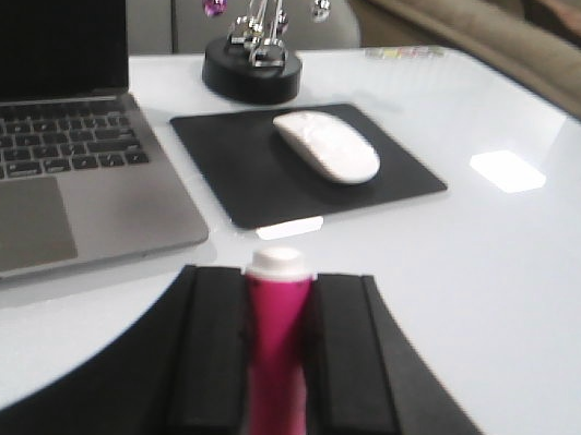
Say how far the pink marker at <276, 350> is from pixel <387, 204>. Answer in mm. 345
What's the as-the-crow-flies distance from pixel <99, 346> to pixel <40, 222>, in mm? 98
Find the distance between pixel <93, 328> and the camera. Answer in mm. 296
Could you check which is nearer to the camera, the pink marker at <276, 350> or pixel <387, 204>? pink marker at <276, 350>
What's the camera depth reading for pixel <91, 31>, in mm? 448
